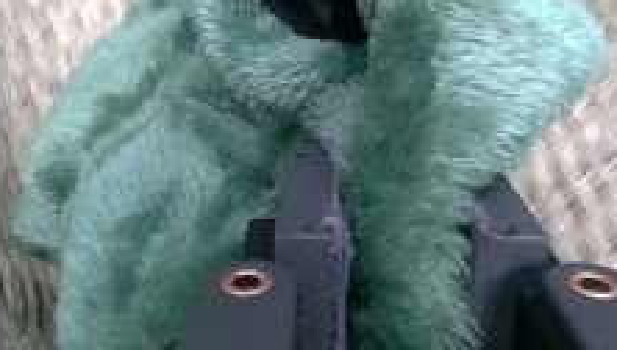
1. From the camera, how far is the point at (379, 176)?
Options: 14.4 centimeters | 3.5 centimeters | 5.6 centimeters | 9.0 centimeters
9.0 centimeters
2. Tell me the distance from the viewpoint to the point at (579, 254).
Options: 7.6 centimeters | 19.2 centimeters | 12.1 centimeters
19.2 centimeters
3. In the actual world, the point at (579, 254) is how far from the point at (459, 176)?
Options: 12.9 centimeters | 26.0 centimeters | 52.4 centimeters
12.9 centimeters
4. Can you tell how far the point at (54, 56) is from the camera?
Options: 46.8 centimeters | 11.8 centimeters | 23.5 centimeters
23.5 centimeters
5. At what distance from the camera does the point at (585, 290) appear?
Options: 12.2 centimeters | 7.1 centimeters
7.1 centimeters
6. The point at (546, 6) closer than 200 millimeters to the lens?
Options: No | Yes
Yes
